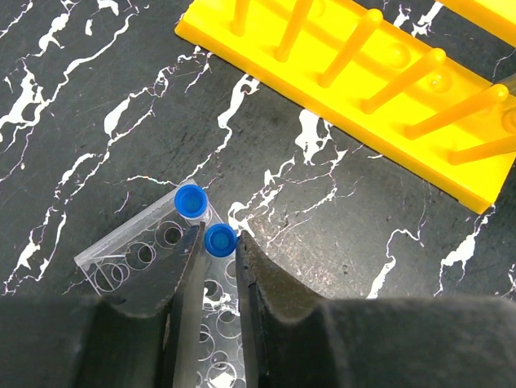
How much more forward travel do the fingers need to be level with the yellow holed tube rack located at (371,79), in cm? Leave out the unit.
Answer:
11.9
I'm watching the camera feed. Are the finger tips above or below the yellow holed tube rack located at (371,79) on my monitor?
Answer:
below
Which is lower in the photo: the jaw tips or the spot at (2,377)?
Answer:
the spot at (2,377)
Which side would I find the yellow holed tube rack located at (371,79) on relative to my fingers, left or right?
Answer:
right
